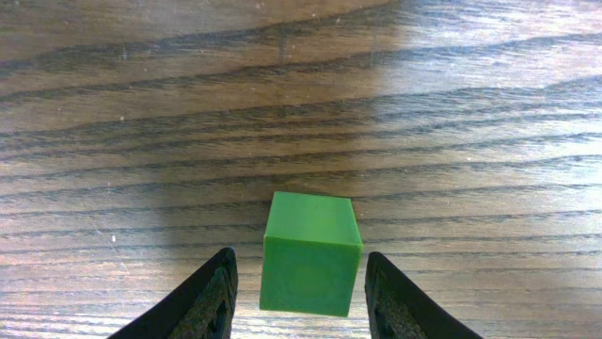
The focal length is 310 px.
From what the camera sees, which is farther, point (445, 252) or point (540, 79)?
point (445, 252)

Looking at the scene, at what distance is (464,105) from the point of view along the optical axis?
9.1cm

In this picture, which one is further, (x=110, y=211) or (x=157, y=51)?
(x=110, y=211)

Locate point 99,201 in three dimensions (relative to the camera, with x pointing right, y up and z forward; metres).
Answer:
(-0.070, -0.010, 0.105)

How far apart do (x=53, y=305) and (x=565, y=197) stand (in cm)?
19.7

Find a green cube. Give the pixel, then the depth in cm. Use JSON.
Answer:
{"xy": [310, 253], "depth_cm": 8.0}

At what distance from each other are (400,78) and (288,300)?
0.231 ft

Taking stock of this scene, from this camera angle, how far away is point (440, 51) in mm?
85

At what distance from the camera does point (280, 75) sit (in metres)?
0.089

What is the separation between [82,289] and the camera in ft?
0.396

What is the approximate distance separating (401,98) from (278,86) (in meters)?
0.036

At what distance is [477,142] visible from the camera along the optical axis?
0.313 feet

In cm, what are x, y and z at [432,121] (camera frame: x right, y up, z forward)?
(4.0, 1.6, 9.3)

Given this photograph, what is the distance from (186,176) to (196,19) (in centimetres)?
4.8

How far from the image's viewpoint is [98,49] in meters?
0.086

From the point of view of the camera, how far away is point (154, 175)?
10.1 cm

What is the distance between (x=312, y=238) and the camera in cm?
8.0

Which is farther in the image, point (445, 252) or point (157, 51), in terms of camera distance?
point (445, 252)
